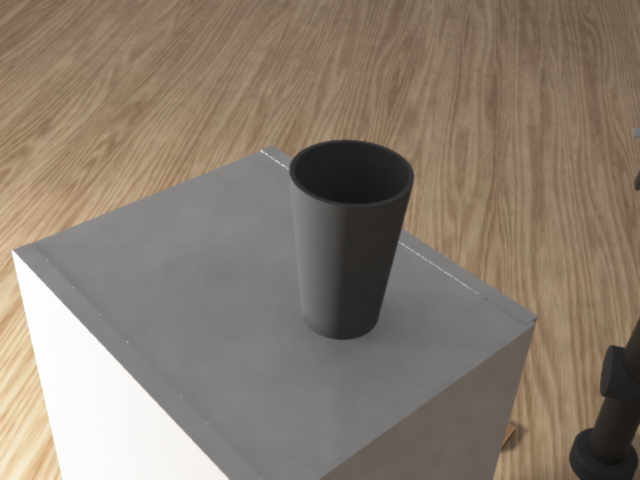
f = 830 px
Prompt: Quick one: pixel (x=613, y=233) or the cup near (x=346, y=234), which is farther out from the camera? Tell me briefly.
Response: Pixel (x=613, y=233).

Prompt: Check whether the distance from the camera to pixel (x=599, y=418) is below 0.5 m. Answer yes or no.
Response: No

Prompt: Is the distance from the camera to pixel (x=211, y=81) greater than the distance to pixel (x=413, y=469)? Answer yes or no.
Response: Yes

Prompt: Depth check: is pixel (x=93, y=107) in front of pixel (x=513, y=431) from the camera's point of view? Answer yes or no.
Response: No

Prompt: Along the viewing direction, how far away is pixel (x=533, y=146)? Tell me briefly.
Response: I'd say 1.88 m.

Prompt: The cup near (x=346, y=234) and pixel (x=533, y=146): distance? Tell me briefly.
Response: It's about 1.50 m.

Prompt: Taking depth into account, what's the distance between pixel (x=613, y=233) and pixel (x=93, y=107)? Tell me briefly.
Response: Best guess: 1.18 m.

